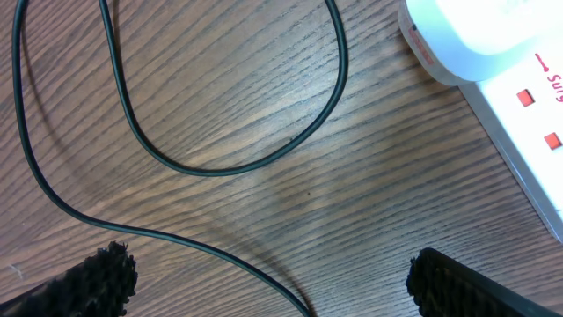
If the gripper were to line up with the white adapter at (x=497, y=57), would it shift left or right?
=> right
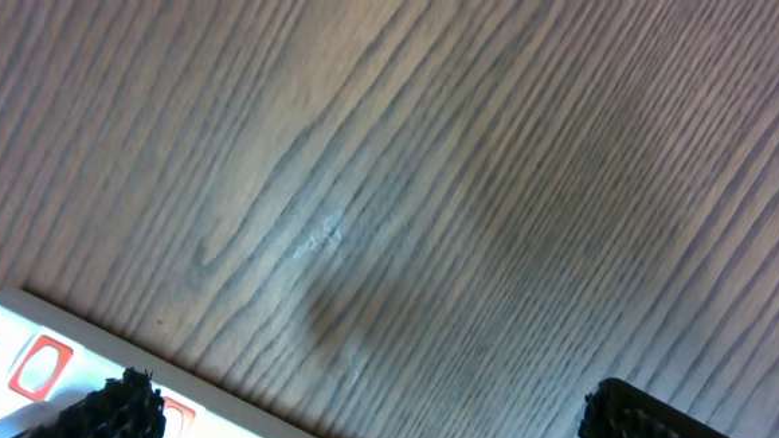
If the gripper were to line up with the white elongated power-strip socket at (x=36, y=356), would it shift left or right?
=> left
